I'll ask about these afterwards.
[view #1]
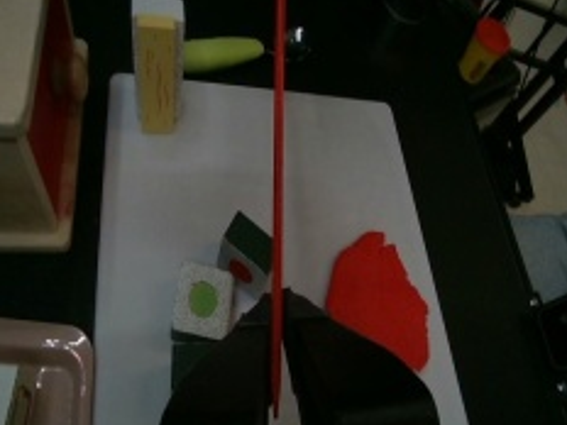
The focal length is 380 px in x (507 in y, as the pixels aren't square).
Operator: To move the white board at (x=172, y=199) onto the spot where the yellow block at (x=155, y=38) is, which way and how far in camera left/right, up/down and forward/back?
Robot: Left: 0.2cm / up: 8.0cm / back: 4.0cm.
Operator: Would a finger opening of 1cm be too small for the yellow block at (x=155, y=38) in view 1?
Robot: Yes.
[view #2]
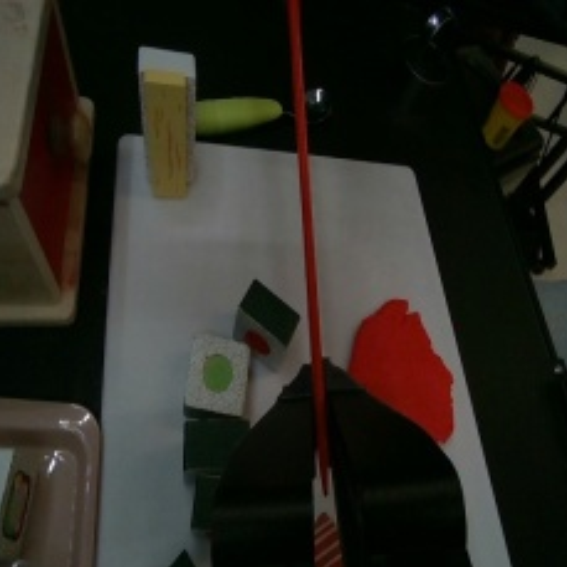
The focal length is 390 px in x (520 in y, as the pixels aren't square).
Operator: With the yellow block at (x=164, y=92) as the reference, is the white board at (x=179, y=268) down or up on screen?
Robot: Down.
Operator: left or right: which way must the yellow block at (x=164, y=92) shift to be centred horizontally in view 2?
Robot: Right.
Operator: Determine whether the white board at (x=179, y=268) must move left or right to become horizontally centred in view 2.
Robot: Right.
